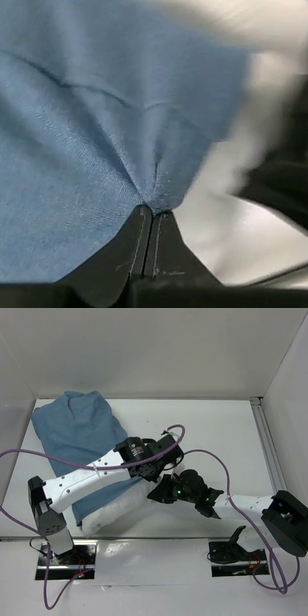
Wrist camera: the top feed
**Question:** Roughly how far is pixel (225, 260) from the pillowcase at (14, 126) in the actual scene in metres? A rough figure will do. Number only.
**Answer:** 0.22

**Question:** Roughly how far is pixel (92, 227) from pixel (263, 126) in the actual scene in metres? A rough figure will do. Number only.
**Answer:** 0.16

**Question:** Roughly how far is pixel (171, 267) from pixel (221, 166) in the actual scene in metres? A rough figure will do. Number only.
**Answer:** 0.26

